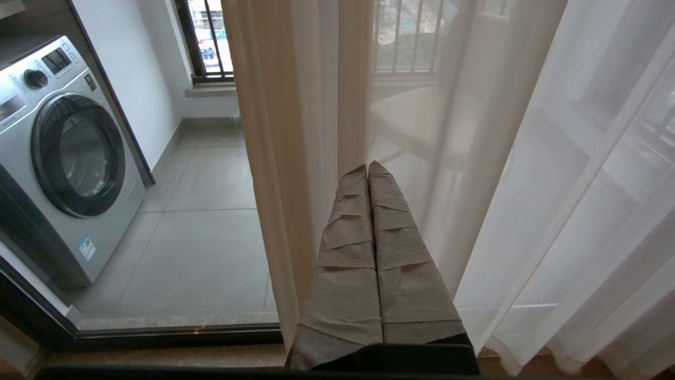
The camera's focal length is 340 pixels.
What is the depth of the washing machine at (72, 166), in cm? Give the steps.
Actual size ≈ 96.1 cm
Edge pixels: (72, 44), (72, 287)
Size in the image = 287 − 44 = 243 px
Distance = focal length × actual size ÷ size in the image = 340 × 96.1 ÷ 243 = 134.5 cm
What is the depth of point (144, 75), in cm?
180.3
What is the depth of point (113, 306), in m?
1.35
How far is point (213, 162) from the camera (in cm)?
198.3
